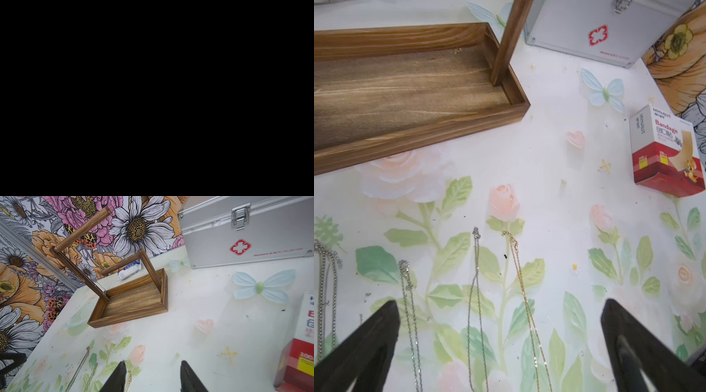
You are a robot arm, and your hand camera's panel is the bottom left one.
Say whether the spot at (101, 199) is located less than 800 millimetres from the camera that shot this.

yes

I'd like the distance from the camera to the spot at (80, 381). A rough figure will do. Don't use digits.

three hundred eleven millimetres

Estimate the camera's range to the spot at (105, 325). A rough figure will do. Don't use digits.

four hundred fifteen millimetres

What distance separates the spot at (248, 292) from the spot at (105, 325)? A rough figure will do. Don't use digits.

four hundred thirty-seven millimetres

